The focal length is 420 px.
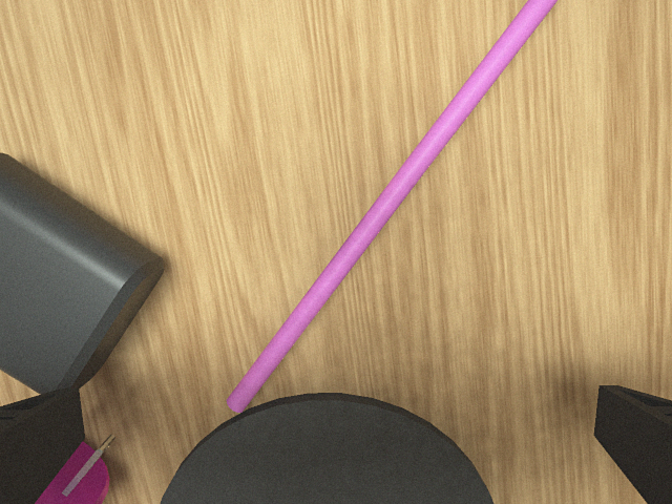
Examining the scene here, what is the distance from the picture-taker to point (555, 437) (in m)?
0.12

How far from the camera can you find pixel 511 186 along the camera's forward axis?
10.4 cm

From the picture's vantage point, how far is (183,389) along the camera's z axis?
11.3 centimetres

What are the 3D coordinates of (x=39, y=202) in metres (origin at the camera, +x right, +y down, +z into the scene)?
(-0.063, -0.011, 0.089)

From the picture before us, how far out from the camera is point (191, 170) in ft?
0.34

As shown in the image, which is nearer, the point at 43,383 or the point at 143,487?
the point at 43,383

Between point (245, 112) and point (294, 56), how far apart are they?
0.058 ft

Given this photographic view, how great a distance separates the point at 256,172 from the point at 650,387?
0.12 m

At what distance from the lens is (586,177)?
103mm

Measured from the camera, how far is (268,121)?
0.333 ft

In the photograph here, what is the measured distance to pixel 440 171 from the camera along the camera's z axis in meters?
0.10

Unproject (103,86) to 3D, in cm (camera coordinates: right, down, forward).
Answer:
(-5.5, -3.9, 10.0)

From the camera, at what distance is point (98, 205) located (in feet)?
0.34

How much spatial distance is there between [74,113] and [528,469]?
151mm

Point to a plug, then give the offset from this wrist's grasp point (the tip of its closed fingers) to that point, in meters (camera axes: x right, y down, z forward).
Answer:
[63, 282], offset (-0.058, -0.027, 0.001)
